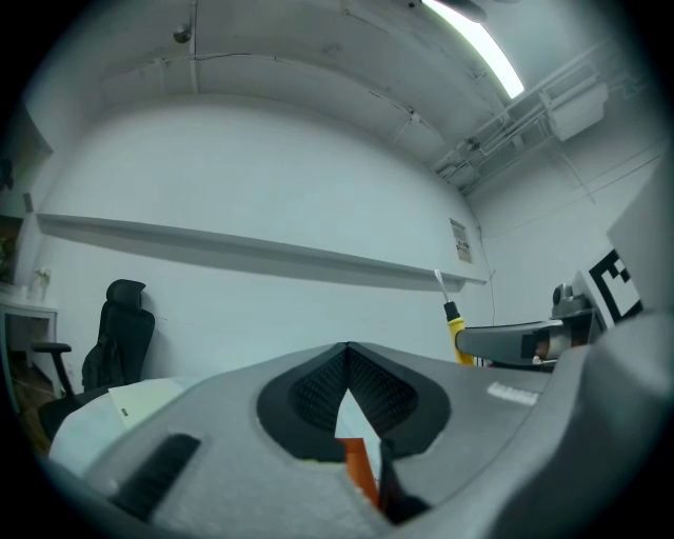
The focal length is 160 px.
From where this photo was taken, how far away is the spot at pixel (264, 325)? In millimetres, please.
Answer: About 831mm.
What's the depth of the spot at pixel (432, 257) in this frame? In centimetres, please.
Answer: About 133.1cm from the camera.
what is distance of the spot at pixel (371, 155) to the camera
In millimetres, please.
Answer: About 1378mm.
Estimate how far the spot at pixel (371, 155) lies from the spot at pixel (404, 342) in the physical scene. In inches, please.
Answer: I get 69.4in.
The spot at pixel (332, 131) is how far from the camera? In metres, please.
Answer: It's about 1.268m away.
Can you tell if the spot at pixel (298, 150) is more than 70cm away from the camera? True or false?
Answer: True.
